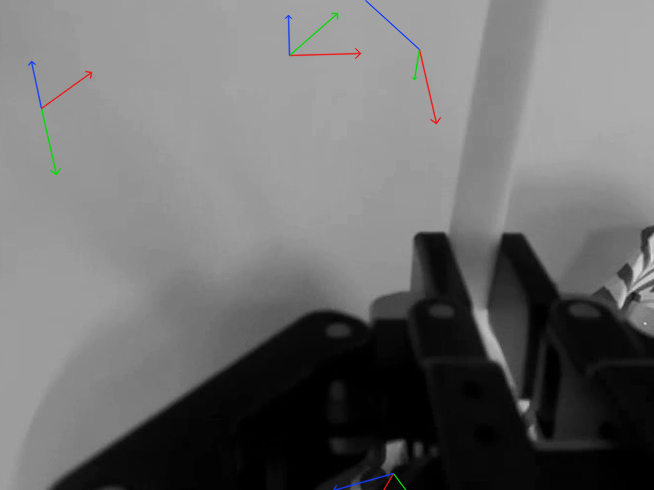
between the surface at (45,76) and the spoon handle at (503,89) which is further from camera surface at (45,76)
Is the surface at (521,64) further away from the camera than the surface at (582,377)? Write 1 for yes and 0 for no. 1
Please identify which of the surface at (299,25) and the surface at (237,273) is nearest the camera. surface at (237,273)
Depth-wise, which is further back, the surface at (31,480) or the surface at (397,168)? surface at (397,168)
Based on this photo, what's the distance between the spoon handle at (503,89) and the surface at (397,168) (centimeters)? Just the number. 14.2
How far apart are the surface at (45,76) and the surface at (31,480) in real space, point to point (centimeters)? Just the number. 13.1
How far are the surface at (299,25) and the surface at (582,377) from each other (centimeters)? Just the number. 21.9
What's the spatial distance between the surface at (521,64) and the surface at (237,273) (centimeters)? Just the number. 13.7
